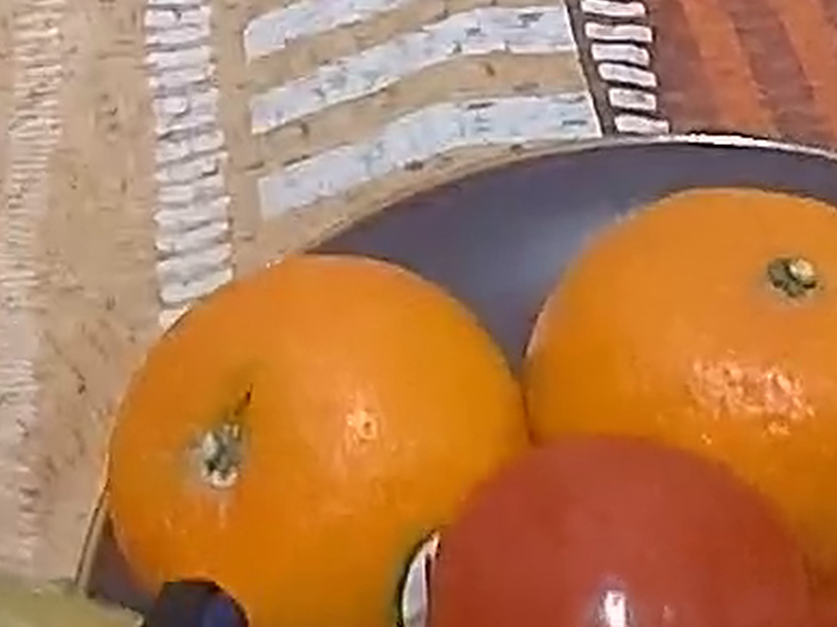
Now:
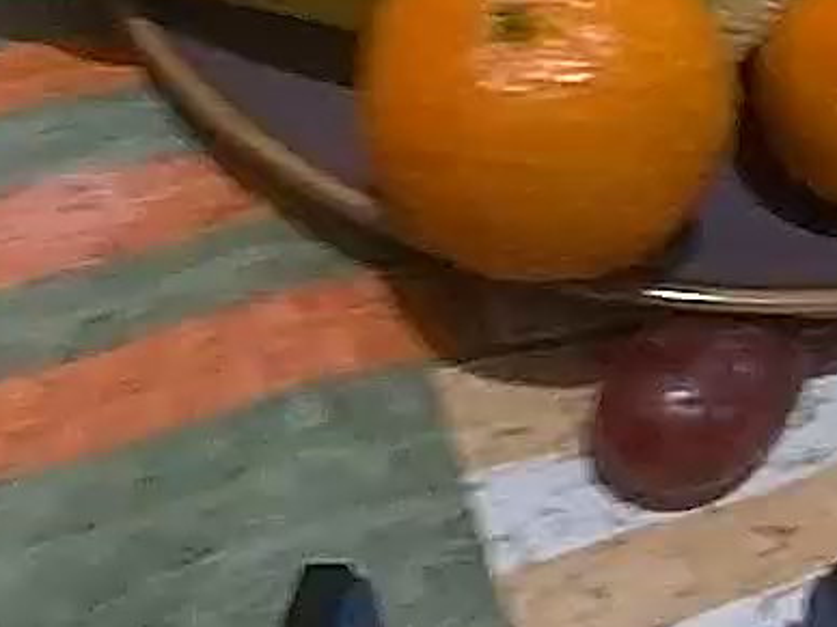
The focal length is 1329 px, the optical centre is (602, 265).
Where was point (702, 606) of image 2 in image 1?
out of view
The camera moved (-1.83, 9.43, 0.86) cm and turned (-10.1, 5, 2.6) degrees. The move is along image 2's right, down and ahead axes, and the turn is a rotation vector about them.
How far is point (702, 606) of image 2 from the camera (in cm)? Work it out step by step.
Same point in image 1: out of view, so can't triangulate
Estimated depth ≈ 13.9 cm
